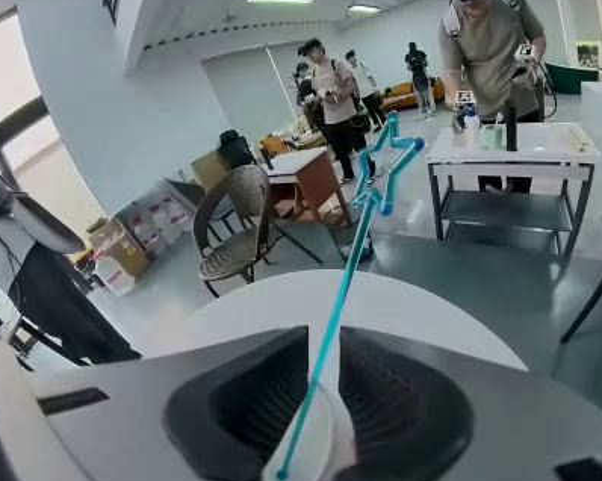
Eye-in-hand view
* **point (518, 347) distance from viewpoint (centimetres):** 56.1
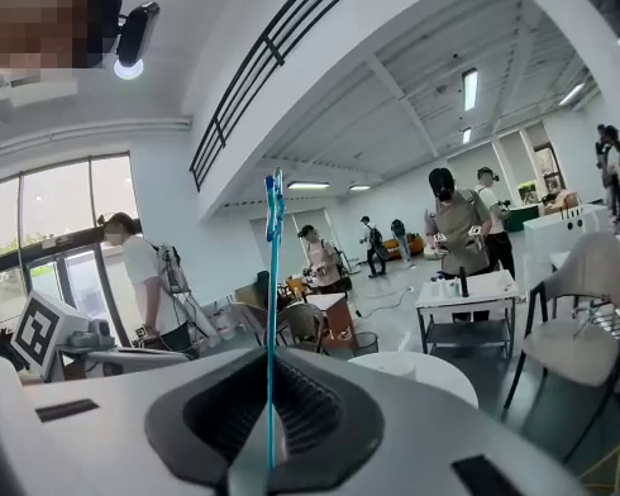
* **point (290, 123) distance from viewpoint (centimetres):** 177.2
